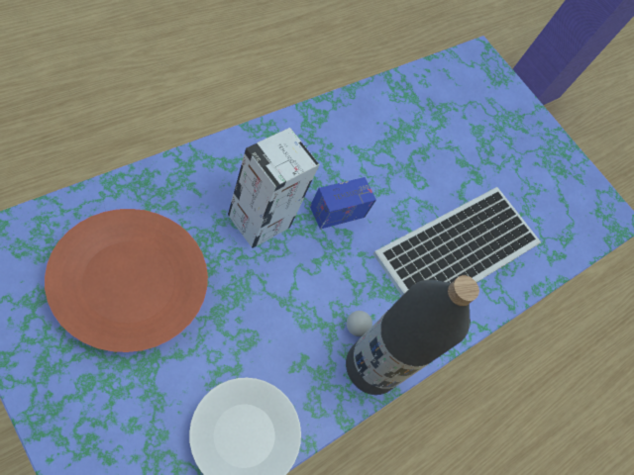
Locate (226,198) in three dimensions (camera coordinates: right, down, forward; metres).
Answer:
(-0.148, -0.064, 1.020)

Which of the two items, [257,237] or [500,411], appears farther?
[500,411]

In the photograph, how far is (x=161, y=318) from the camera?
0.893 meters

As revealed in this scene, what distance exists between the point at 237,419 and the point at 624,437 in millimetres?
1649

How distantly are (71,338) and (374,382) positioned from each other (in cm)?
42.5

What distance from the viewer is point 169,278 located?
0.927 meters

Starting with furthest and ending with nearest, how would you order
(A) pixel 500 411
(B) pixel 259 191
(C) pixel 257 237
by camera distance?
1. (A) pixel 500 411
2. (C) pixel 257 237
3. (B) pixel 259 191

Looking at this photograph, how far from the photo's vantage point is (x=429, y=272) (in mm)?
1034

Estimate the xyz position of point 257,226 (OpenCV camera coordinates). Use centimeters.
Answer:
(-9.0, -1.7, 93.4)

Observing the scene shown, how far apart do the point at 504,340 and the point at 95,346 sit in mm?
1548

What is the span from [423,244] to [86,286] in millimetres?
541

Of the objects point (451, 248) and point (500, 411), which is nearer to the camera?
point (451, 248)

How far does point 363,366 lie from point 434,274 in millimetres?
240

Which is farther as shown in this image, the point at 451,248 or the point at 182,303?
the point at 451,248

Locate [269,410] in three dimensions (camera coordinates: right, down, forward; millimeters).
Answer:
(-66, 242, 873)

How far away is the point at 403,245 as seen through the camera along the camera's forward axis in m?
1.045

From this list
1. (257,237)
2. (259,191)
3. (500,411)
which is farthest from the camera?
(500,411)

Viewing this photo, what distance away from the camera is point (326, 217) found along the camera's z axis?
3.288 feet

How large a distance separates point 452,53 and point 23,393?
103.1cm

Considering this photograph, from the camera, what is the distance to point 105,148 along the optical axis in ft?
6.607

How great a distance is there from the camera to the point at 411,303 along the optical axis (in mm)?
735

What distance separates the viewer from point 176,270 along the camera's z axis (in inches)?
36.75

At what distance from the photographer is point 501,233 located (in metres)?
1.114
